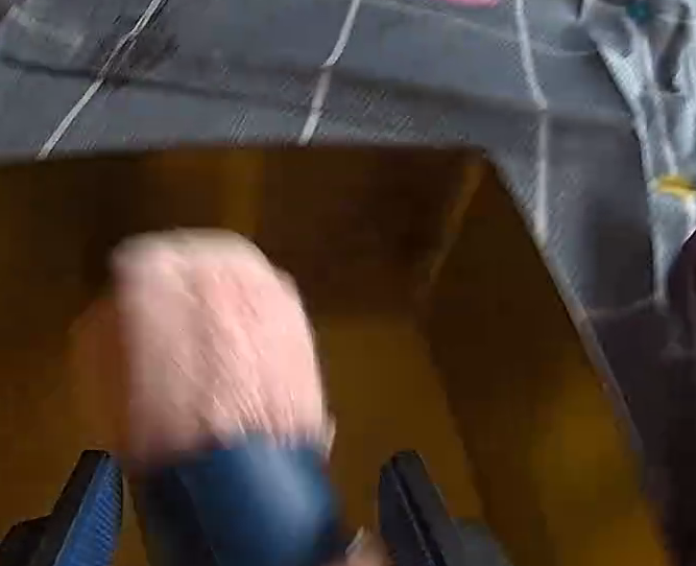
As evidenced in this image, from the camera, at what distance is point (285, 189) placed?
0.202 metres

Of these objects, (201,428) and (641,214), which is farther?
(641,214)

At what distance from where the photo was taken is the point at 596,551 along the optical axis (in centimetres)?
15.4

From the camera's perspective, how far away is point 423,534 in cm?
9.5

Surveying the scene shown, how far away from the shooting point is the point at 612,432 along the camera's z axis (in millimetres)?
151

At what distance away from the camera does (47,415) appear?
0.176m

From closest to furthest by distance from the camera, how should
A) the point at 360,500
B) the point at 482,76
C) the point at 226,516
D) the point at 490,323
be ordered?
the point at 226,516 < the point at 360,500 < the point at 490,323 < the point at 482,76

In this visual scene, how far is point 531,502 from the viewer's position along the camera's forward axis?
18.2 cm

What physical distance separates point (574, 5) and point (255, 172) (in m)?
0.339

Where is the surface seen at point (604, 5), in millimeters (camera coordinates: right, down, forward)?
(200, -205, 426)

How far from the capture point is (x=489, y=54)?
0.343 meters

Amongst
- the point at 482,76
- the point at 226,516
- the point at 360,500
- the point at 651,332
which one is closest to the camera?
the point at 226,516

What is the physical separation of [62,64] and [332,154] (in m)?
0.176

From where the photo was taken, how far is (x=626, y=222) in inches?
9.90

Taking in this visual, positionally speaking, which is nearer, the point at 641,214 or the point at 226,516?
the point at 226,516

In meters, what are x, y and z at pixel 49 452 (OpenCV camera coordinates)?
(-0.086, 0.050, 0.169)

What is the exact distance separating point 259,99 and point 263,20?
0.228 ft

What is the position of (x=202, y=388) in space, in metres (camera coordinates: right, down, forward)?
(-0.027, 0.020, 0.117)

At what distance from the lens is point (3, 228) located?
0.607 feet

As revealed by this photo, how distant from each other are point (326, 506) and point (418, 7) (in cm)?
32.8

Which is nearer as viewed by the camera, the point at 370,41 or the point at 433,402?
the point at 433,402

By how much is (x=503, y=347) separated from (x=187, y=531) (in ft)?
0.394

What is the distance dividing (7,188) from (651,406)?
23.2 cm
